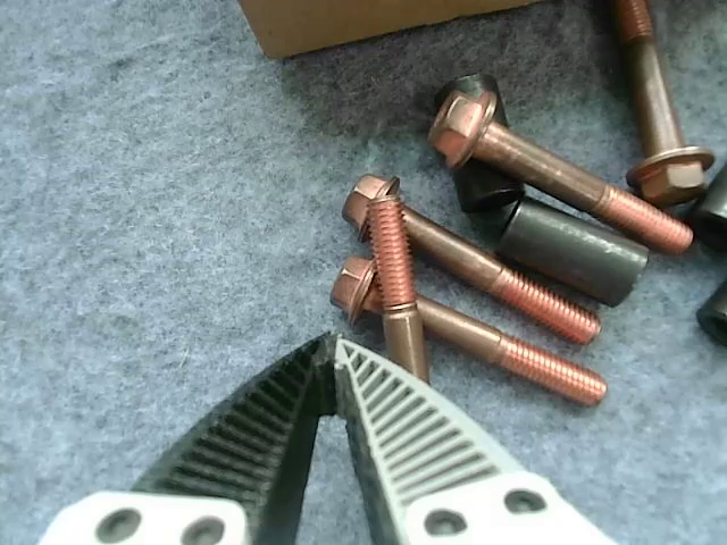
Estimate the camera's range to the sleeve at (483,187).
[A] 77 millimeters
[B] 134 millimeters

B

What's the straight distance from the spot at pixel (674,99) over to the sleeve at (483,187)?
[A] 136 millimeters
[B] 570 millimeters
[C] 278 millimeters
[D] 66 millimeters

D

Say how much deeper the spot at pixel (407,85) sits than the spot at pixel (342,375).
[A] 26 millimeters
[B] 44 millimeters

B

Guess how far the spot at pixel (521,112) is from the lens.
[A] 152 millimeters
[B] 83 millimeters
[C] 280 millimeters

A

